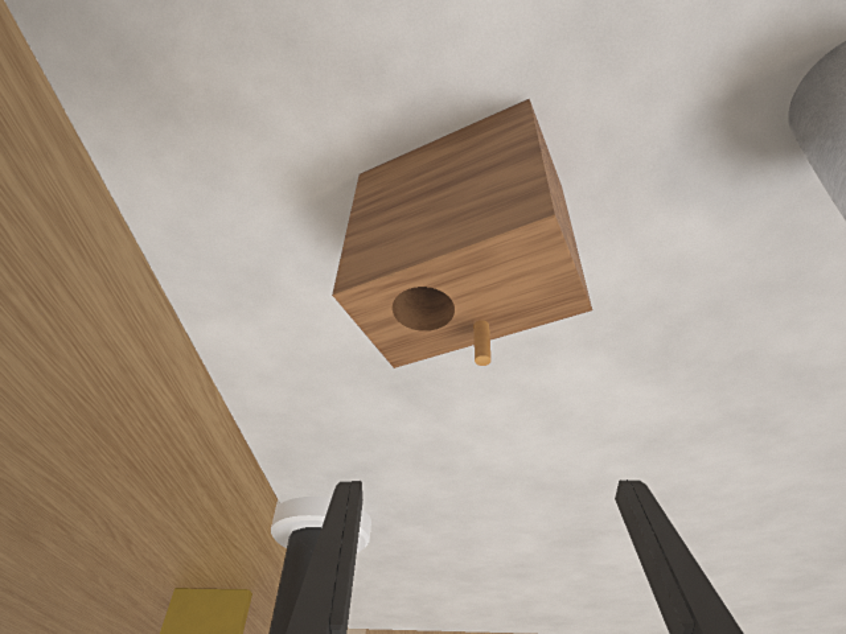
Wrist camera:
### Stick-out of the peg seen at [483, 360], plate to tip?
1.6 cm

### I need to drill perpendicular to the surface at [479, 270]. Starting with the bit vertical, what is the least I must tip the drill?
0°

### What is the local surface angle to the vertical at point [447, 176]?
0°

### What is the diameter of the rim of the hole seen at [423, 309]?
2.2 cm

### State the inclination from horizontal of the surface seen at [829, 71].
84°

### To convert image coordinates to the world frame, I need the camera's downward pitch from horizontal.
44°

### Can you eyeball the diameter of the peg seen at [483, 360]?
0.6 cm

